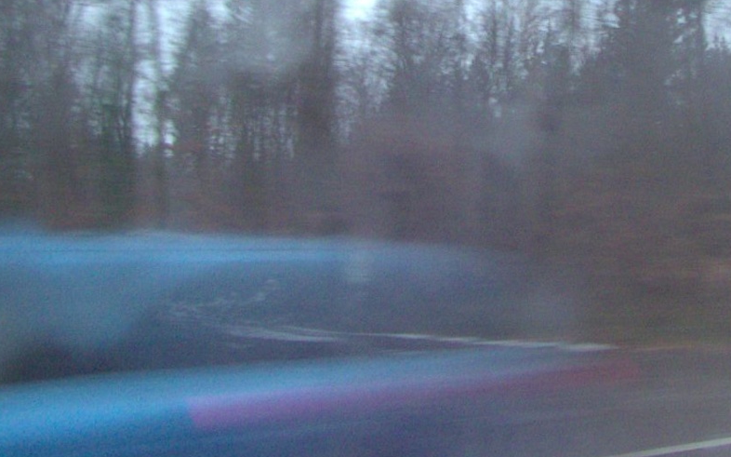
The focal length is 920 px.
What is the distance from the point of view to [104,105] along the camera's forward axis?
59.5ft

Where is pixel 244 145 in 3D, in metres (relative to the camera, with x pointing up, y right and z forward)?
(3.98, -6.06, 46.43)

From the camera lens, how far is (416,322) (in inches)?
140

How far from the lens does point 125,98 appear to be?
1841cm

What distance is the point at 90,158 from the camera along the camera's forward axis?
60.1 ft

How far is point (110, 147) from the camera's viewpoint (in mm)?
18220

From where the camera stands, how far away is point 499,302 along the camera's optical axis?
11.5 ft

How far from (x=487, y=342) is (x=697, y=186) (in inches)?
868

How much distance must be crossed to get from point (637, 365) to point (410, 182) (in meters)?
19.2

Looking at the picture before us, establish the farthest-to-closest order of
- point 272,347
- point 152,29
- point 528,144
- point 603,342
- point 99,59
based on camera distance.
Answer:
point 528,144
point 152,29
point 99,59
point 603,342
point 272,347

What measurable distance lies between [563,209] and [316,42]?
63.8ft

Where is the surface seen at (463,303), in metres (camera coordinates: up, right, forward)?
(-0.27, 0.37, 3.46)

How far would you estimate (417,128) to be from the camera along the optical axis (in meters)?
22.1

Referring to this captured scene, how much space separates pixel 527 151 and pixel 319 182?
9578 mm

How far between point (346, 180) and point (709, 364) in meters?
18.4

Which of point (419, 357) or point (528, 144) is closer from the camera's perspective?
point (419, 357)

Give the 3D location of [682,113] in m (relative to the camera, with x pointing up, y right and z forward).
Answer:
(3.15, 9.02, 25.49)

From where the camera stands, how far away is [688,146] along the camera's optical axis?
25411mm

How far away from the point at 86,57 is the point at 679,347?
16131 mm

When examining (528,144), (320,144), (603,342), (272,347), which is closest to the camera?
(272,347)

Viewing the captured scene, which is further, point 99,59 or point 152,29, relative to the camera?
point 152,29

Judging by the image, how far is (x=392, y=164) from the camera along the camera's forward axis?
887 inches

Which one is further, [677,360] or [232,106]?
[232,106]
